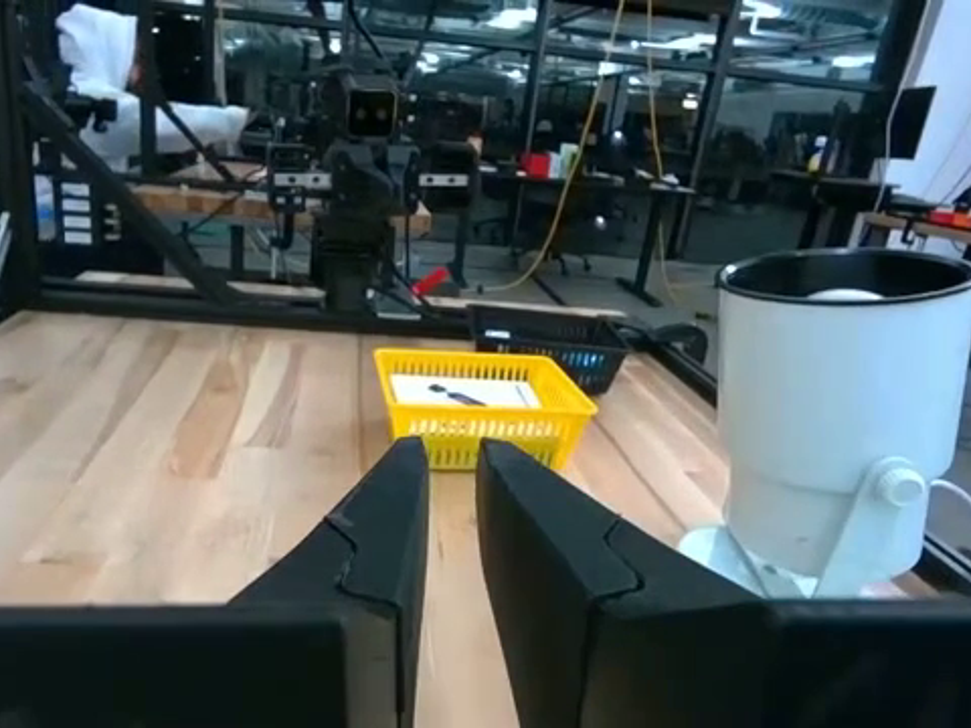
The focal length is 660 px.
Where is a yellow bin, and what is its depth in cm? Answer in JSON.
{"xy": [452, 425], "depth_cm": 46.0}
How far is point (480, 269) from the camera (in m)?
4.289
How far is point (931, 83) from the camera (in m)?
3.443
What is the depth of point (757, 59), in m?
4.096
